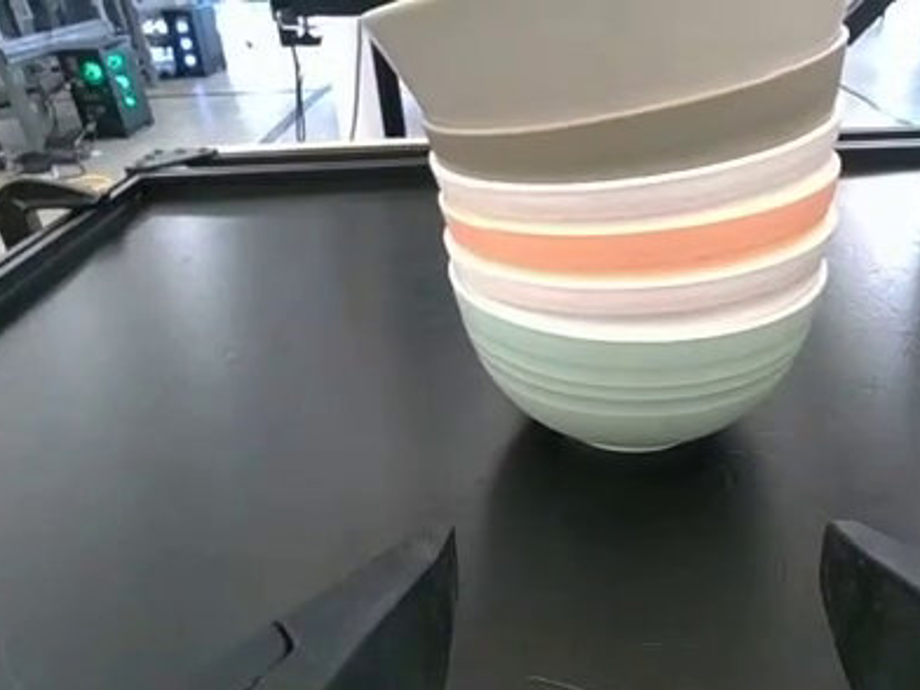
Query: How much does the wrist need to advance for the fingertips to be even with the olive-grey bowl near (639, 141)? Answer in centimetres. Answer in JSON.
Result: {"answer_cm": 12.4}
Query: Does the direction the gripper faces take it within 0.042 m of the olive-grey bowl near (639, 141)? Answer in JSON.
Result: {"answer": false}
